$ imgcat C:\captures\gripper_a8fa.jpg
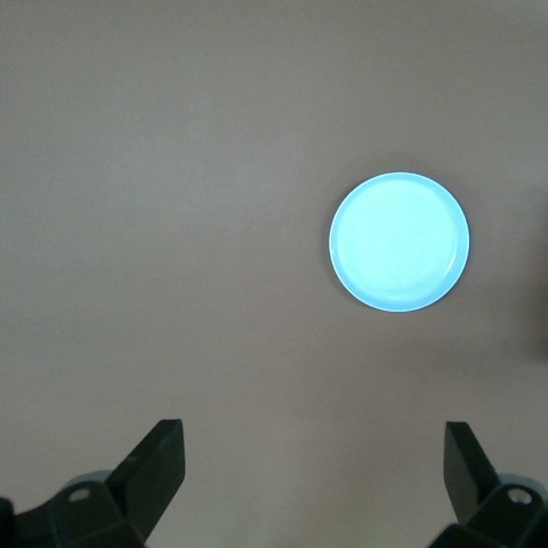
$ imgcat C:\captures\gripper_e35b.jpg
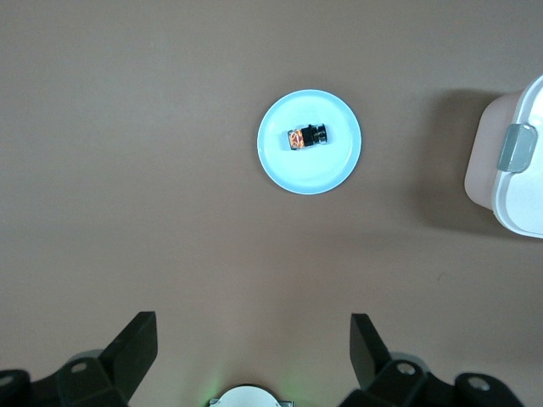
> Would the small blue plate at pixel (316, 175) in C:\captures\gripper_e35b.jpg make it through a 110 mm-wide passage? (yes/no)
No.
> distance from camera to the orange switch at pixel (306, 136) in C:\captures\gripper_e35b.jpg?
It's roughly 577 mm from the lens.
